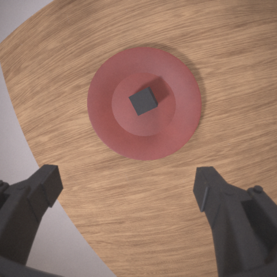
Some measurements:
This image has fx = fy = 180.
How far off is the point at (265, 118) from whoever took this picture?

12.2 in

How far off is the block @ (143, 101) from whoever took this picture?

11.8 in

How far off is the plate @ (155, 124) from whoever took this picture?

13.7 in

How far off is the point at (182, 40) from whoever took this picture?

11.5 in

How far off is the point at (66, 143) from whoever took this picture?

15.8 in

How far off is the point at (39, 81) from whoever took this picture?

14.2 in

